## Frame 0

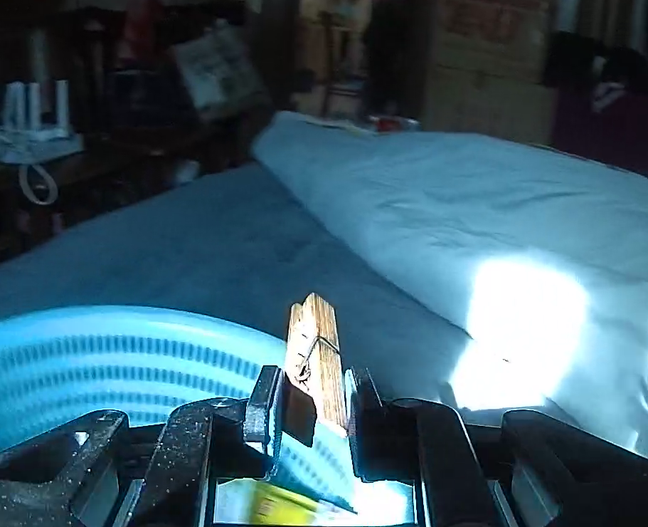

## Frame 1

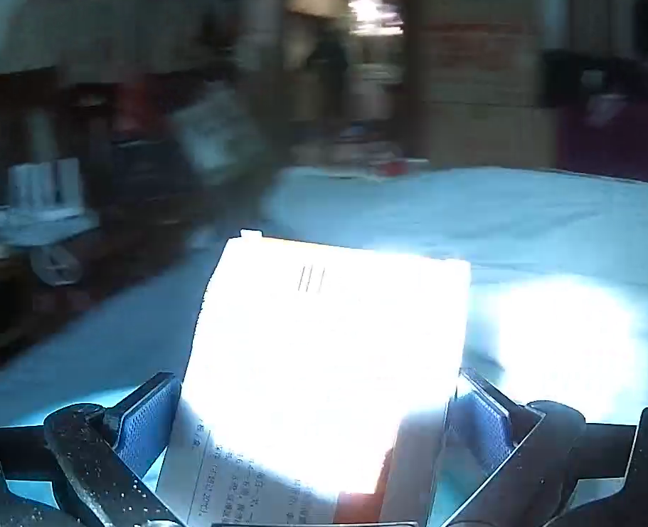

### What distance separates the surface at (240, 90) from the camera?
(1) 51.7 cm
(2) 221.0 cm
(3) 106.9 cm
2

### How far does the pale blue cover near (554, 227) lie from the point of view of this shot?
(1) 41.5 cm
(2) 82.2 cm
2

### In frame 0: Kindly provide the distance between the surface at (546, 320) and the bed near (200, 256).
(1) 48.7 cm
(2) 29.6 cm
1

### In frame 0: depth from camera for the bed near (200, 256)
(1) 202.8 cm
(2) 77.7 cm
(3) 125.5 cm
2

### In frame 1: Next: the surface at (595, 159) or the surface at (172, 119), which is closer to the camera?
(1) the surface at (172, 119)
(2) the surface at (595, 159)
2

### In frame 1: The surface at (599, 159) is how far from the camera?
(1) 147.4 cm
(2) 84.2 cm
1

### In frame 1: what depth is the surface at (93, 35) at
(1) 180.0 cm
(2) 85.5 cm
1

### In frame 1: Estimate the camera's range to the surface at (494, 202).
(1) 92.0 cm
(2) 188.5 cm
1

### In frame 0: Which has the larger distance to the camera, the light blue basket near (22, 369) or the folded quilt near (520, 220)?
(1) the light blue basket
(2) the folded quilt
2

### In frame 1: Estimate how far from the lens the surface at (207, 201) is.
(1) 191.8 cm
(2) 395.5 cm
1

